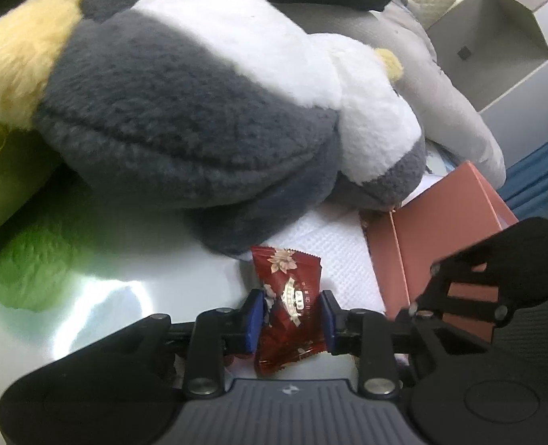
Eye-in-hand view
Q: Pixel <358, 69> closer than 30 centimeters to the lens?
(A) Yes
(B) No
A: A
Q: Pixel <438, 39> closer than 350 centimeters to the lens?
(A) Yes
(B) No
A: A
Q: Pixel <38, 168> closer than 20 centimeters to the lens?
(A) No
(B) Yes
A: B
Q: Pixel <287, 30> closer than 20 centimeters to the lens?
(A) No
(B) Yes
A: B
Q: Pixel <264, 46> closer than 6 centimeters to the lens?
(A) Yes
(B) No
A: B
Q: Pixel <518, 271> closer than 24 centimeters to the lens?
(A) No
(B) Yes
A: B
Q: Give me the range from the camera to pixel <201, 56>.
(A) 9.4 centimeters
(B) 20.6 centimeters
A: A
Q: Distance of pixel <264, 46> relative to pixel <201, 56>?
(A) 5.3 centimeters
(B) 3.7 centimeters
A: B
